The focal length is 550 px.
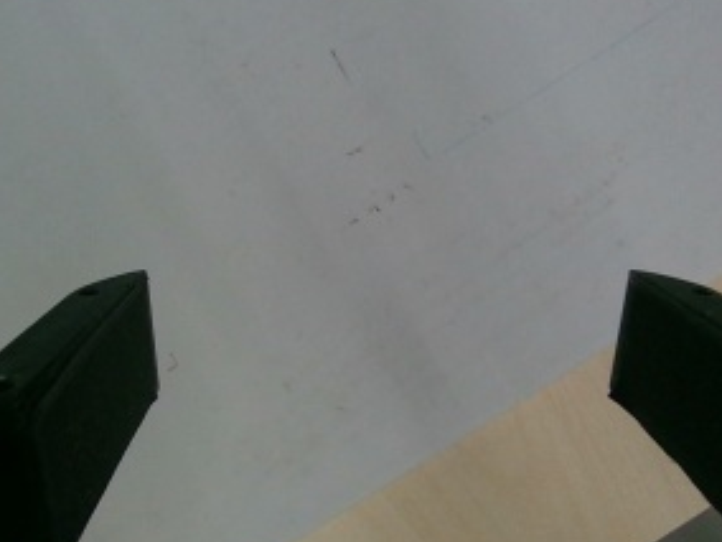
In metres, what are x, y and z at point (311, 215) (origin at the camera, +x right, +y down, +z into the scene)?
(-0.023, -0.025, 0.249)

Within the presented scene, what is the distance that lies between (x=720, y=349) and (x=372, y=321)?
18.7cm

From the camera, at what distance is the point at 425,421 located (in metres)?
0.262

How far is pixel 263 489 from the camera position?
256mm

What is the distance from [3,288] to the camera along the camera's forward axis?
237mm

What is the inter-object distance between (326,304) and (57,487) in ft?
0.618

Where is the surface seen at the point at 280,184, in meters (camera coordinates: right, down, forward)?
(-0.036, -0.039, 0.246)

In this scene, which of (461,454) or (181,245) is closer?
(181,245)

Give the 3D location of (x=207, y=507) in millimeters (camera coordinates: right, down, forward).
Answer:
(-72, 110, 254)

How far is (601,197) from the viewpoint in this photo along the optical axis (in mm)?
262

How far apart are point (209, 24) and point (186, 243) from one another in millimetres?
97

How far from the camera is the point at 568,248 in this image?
26.2 cm

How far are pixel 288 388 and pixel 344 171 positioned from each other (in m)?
0.102

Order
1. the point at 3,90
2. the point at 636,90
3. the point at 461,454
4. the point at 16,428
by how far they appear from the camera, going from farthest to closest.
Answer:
the point at 461,454 → the point at 636,90 → the point at 3,90 → the point at 16,428

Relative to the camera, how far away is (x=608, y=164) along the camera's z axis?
26.1 cm

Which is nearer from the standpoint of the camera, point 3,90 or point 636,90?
point 3,90

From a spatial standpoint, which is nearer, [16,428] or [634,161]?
[16,428]

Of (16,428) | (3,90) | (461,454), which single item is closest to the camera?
(16,428)

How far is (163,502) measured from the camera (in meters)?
0.252

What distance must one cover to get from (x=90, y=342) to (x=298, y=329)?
179mm

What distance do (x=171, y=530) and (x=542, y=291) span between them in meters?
0.206

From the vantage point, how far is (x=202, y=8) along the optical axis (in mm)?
237

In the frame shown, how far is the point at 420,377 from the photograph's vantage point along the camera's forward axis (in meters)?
0.260
